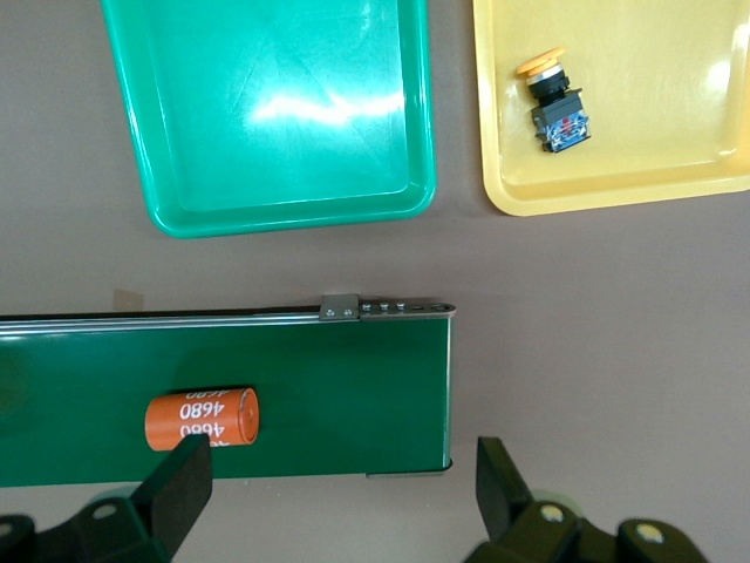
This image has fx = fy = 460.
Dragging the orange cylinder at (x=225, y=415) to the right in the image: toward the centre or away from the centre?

toward the centre

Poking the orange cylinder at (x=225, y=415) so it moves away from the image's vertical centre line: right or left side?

right

